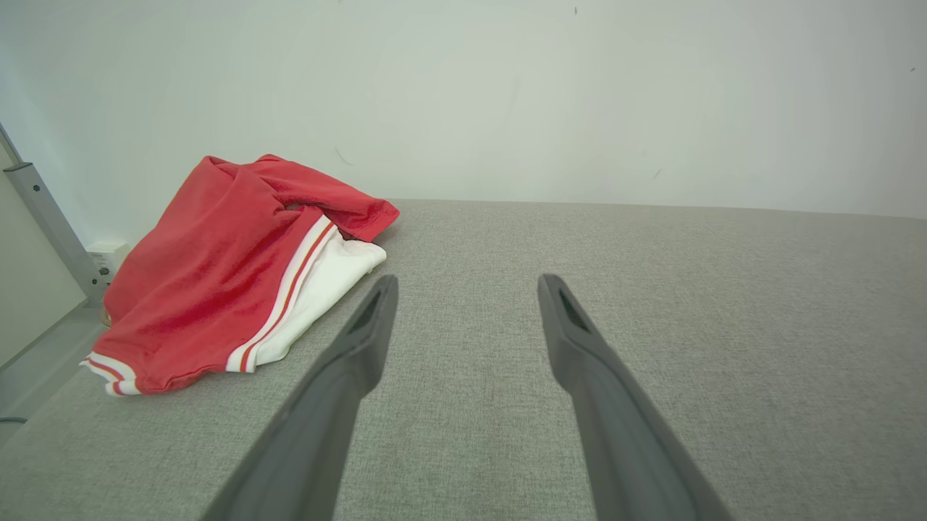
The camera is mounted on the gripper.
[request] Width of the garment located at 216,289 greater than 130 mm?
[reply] yes
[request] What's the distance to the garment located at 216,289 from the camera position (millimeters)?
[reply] Approximately 261 mm.
